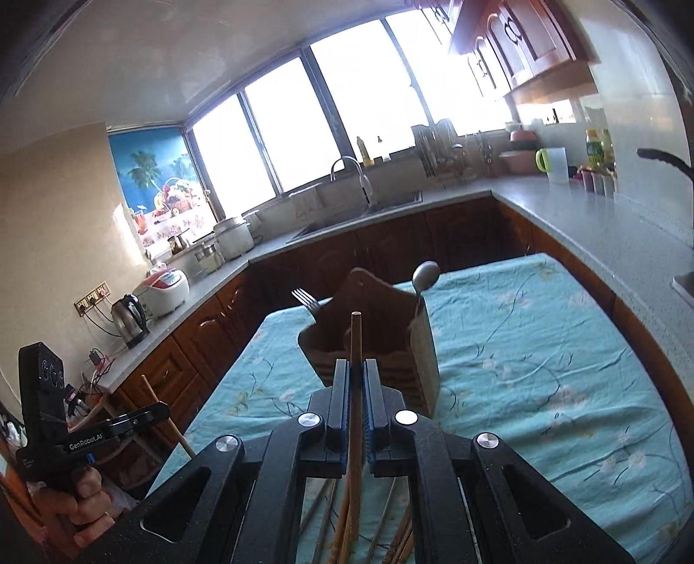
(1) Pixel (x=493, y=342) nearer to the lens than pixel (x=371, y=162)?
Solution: yes
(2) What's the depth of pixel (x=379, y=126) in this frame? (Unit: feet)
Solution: 5.4 feet
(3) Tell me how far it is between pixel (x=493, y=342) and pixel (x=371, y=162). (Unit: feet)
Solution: 5.2 feet
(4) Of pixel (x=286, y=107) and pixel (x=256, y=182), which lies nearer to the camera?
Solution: pixel (x=286, y=107)
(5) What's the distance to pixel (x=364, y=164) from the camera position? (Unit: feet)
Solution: 5.4 feet
